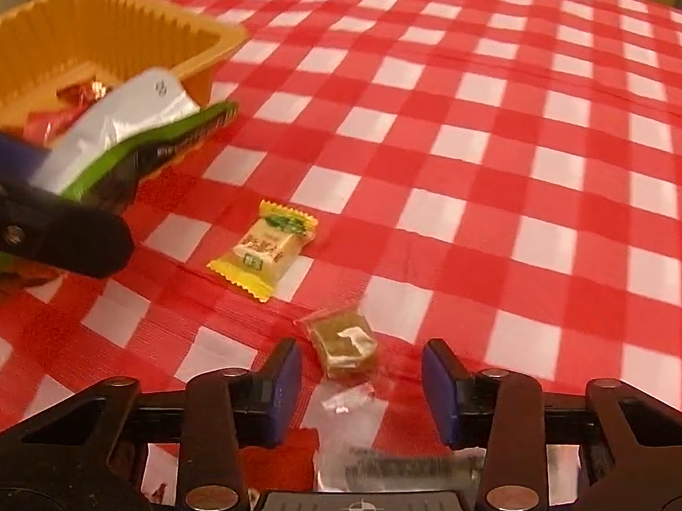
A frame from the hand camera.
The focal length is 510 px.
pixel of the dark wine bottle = No dark wine bottle visible.
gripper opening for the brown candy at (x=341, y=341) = 22 mm.
